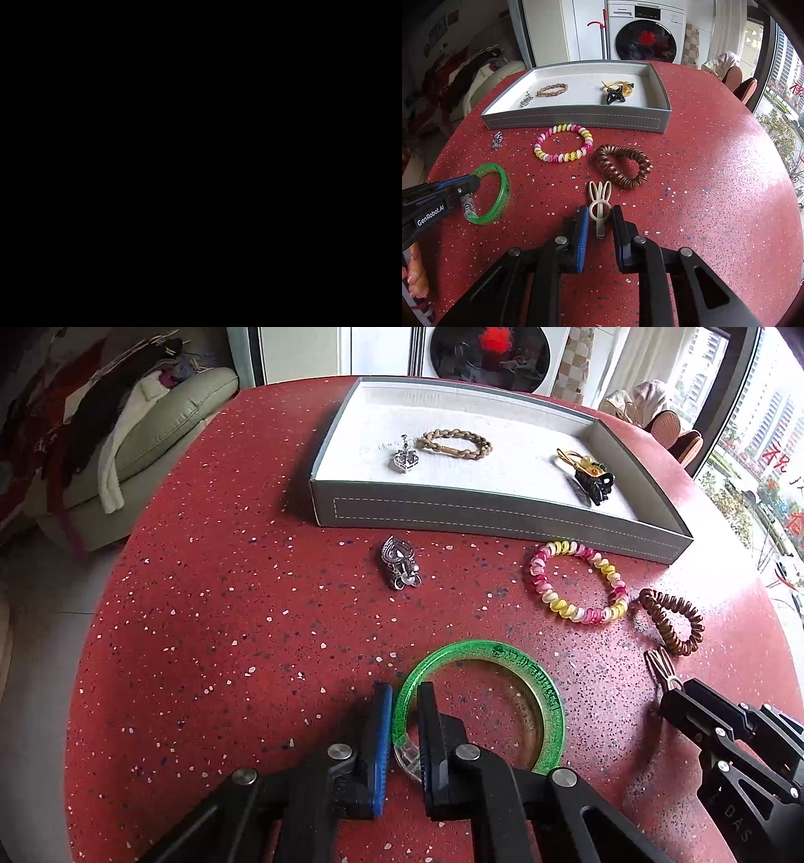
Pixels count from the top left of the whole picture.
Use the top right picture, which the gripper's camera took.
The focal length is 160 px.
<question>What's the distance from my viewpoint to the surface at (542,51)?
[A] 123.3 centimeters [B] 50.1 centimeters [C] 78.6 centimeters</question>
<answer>C</answer>
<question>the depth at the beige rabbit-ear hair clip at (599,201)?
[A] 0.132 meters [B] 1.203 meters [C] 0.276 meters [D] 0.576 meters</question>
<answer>A</answer>
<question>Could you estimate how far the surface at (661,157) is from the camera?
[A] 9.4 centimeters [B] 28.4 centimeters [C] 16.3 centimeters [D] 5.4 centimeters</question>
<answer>C</answer>
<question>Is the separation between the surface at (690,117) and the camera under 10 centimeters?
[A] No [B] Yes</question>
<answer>A</answer>
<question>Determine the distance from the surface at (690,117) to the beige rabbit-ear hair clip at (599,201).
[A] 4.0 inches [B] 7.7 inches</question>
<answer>B</answer>
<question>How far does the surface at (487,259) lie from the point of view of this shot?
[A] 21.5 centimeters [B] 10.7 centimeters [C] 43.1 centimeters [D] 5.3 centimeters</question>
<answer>B</answer>
